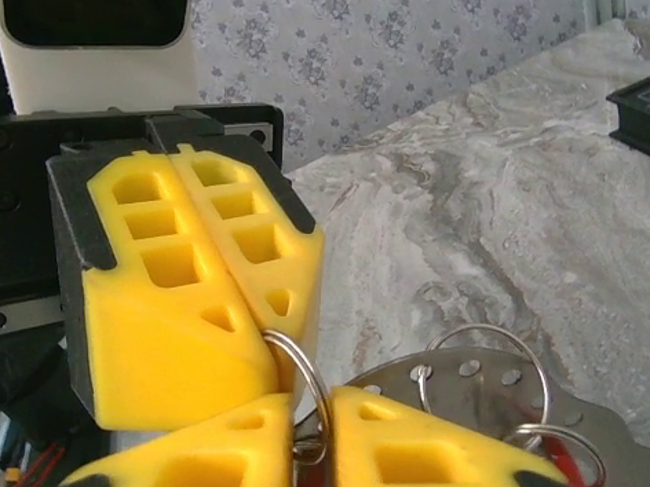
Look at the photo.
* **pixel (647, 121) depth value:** 455 millimeters
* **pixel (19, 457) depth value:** 443 millimeters
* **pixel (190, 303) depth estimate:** 94 millimeters
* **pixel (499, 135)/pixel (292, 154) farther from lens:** pixel (292, 154)
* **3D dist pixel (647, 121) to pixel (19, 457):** 595 millimeters
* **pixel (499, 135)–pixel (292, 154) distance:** 279 millimeters
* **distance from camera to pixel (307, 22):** 656 millimeters
